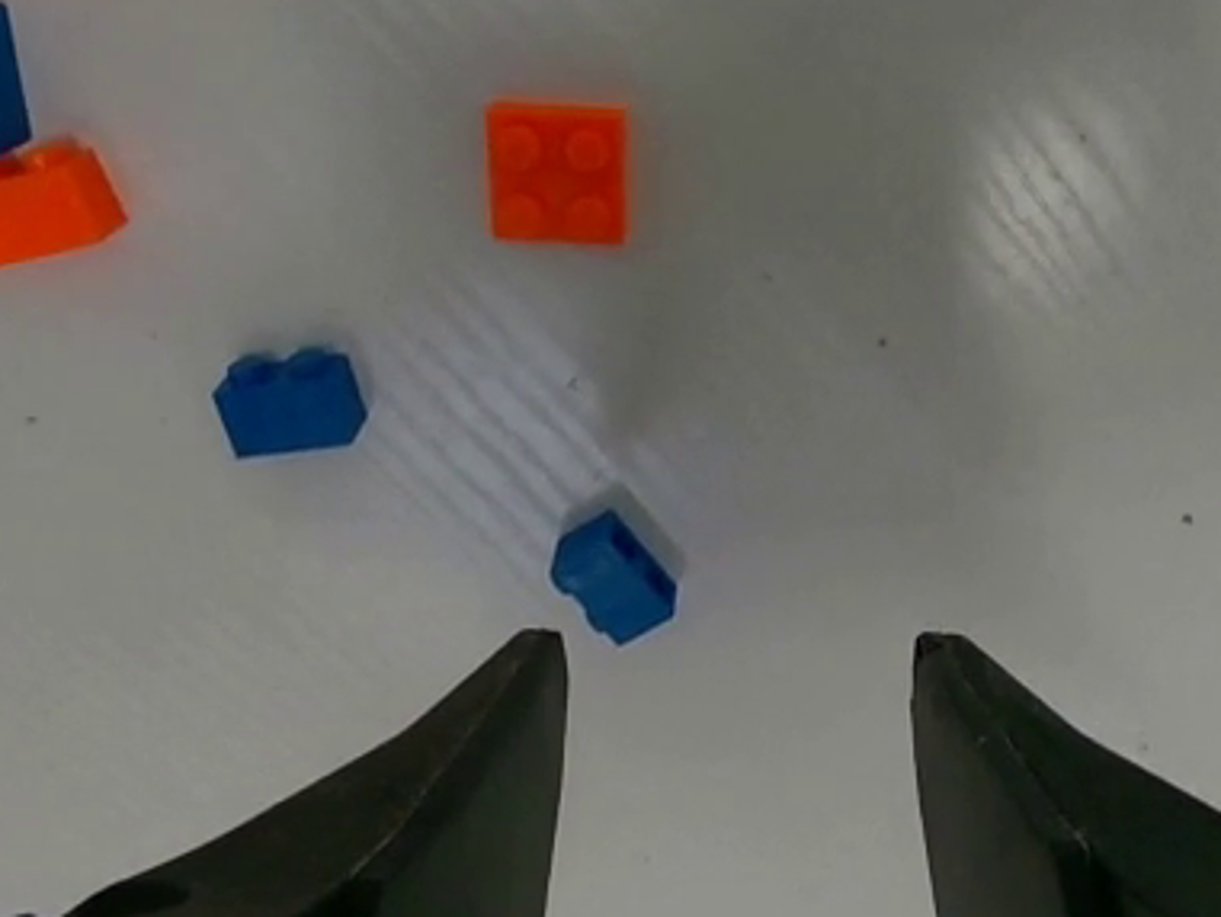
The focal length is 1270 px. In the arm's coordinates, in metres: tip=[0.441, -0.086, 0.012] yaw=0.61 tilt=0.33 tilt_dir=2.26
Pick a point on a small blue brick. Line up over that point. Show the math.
Small blue brick: pixel (302, 402)
Where the gripper would land: (739, 531)
Error right in the picture ≈ -0.055 m
Error up in the picture ≈ 0.023 m
Picture right, in the arm's axes = (cos(yaw), sin(yaw)) = (cos(0.61), sin(0.61)) = (0.820, 0.573)
Picture up, in the arm's axes = (-sin(yaw), cos(yaw)) = (-0.573, 0.820)
Move = error right × picture right + error up × picture up = -0.055 × (0.820, 0.573) + 0.023 × (-0.573, 0.820) = (-0.058, -0.013) m
Target = tip + move = (0.441, -0.086) + (-0.058, -0.013) = (0.383, -0.099) m
Length of the move = √((-0.058)² + (-0.013)²) = 0.059 m
Lined up before the move (within 0.02 m)? 0.059 ≥ 0.02, so no
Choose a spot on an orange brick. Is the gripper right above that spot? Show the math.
Orange brick: pixel (559, 155)
Where the gripper would land: (739, 531)
Error right in the picture ≈ -0.020 m
Error up in the picture ≈ 0.053 m
Picture right, in the arm's axes = (cos(yaw), sin(yaw)) = (cos(0.61), sin(0.61)) = (0.820, 0.573)
Picture up, in the arm's axes = (-sin(yaw), cos(yaw)) = (-0.573, 0.820)
Move = error right × picture right + error up × picture up = -0.020 × (0.820, 0.573) + 0.053 × (-0.573, 0.820) = (-0.047, 0.032) m
Target = tip + move = (0.441, -0.086) + (-0.047, 0.032) = (0.394, -0.054) m
Length of the move = √((-0.047)² + 0.032²) = 0.057 m
Lined up (within 0.02 m)? 0.057 ≥ 0.02, so no
